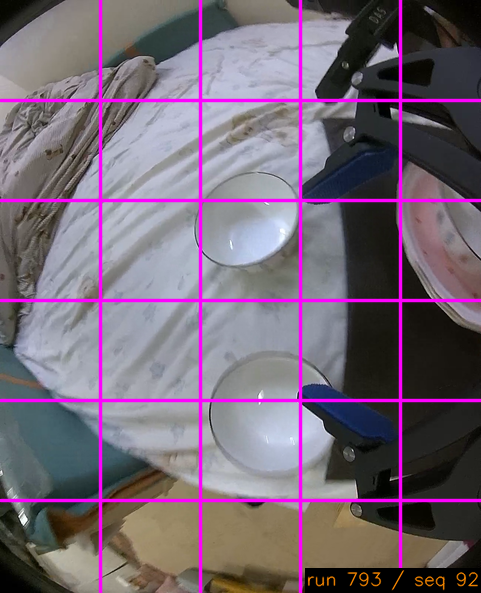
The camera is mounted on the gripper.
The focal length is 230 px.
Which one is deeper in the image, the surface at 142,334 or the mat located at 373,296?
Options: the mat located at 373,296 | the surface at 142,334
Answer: the surface at 142,334
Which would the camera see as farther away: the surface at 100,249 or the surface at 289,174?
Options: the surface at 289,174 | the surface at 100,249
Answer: the surface at 100,249
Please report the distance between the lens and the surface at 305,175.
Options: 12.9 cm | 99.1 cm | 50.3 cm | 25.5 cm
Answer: 25.5 cm
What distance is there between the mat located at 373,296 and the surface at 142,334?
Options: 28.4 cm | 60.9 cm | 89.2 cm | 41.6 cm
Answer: 28.4 cm
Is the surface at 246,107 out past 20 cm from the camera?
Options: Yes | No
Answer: Yes
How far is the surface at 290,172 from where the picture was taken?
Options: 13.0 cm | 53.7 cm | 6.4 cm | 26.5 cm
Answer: 26.5 cm
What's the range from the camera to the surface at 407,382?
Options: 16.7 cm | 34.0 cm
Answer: 16.7 cm
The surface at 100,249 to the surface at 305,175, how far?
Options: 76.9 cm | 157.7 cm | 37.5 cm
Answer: 37.5 cm
